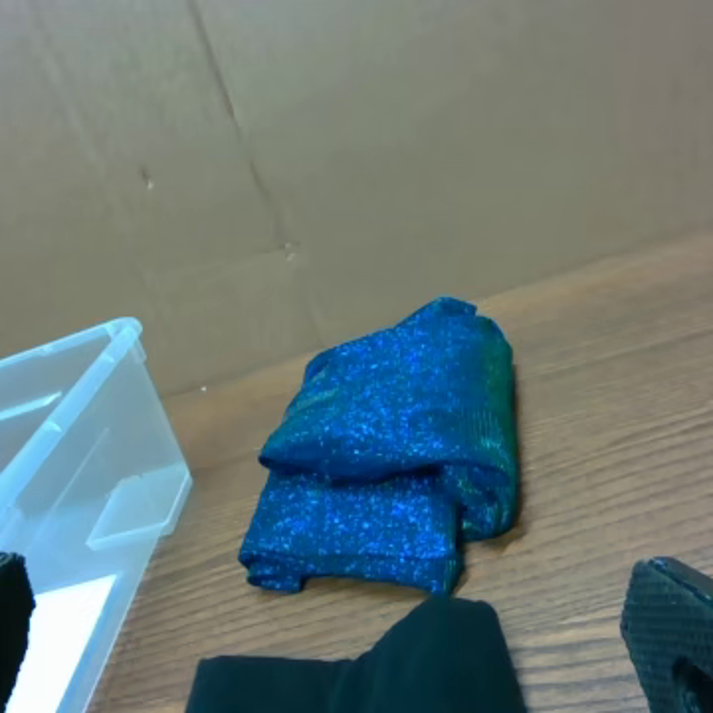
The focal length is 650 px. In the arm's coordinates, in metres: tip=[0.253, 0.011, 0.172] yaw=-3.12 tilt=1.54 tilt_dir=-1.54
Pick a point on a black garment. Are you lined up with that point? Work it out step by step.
Black garment: pixel (436, 670)
Spot straight below the gripper: below the image
Gap right in the image ≈ -0.016 m
Gap up in the image ≈ 0.115 m
Image right, in the arm's axes = (cos(yaw), sin(yaw)) = (cos(-3.12), sin(-3.12)) = (-1.000, -0.022)
Image up, in the arm's axes = (-sin(yaw), cos(yaw)) = (0.022, -1.000)
Move = gap right · image right + gap up · image up = -0.016 · (-1.000, -0.022) + 0.115 · (0.022, -1.000) = (0.019, -0.115) m
New position = tip + move = (0.253, 0.011) + (0.019, -0.115) = (0.272, -0.104) m
Length of the move = √(0.019² + (-0.115)²) = 0.117 m
Lined up (within 0.02 m)? 0.117 ≥ 0.02, so no
